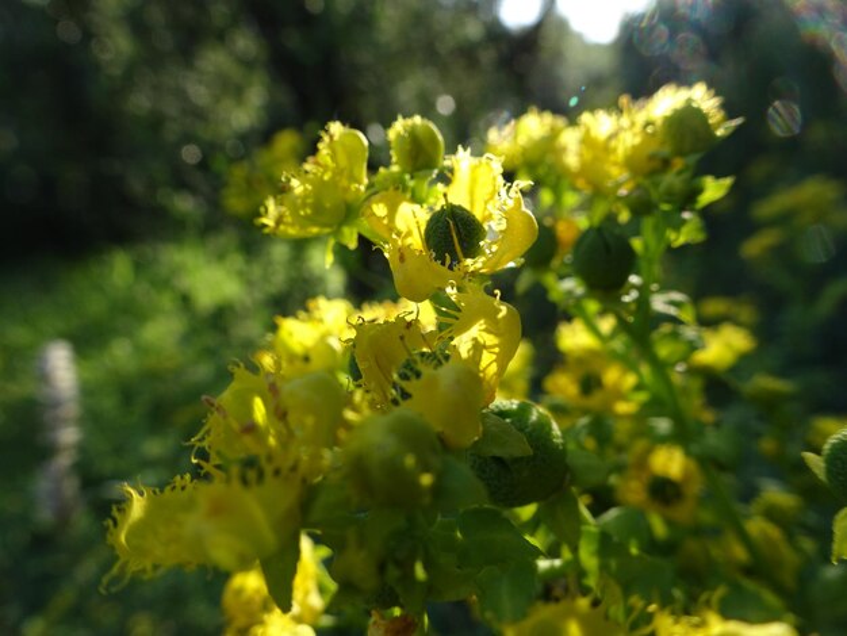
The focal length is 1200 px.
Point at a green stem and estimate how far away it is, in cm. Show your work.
Location: (688, 437)
Edges: (620, 315), (766, 575)
Size in the image = sqrt((766 - 620)^2 + (575 - 315)^2) = 298 px
True size ≈ 3.2 cm
Distance from the camera = focal length * true size / size in the image = 1200 * 3.2 / 298 = 12.9 cm
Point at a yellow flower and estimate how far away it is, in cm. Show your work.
Location: (203, 523)
Edges: (110, 544), (298, 500)
Size in the image = sqrt((298 - 110)^2 + (544 - 500)^2) = 193 px
True size ≈ 1.4 cm
Distance from the camera = focal length * true size / size in the image = 1200 * 1.4 / 193 = 8.7 cm
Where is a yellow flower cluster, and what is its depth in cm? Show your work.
Location: (616, 137)
Edges: (494, 153), (735, 123)
Size in the image = sqrt((735 - 494)^2 + (153 - 123)^2) = 243 px
True size ≈ 2.6 cm
Distance from the camera = focal length * true size / size in the image = 1200 * 2.6 / 243 = 12.8 cm
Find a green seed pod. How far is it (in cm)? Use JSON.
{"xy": [524, 468], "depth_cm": 10.0}
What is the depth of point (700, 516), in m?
0.142
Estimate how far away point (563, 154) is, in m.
0.132
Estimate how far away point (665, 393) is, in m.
0.131
